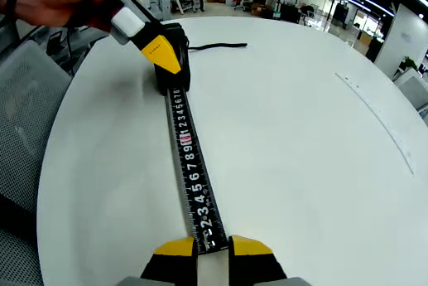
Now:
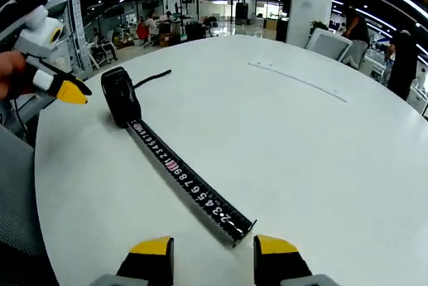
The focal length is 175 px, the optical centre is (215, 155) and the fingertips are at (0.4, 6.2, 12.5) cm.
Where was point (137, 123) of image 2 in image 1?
[178, 94]
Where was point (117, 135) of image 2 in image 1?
[152, 101]
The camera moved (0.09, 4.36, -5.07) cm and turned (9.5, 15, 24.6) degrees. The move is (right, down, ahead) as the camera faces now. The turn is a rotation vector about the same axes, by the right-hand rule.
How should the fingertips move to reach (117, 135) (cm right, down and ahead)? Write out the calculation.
In image 1: (152, 101)
Lens distortion: too large to triangulate
Depth ≈ 23.7 cm
Right of the camera ≈ -14.9 cm
Down from the camera ≈ -3.0 cm
Offset = (right, down, depth) − fingertips = (-14.9, -3.0, 23.7) − (0.4, 6.2, 12.5) = (-15.3, -9.2, 11.2) cm
Between the fingers? no
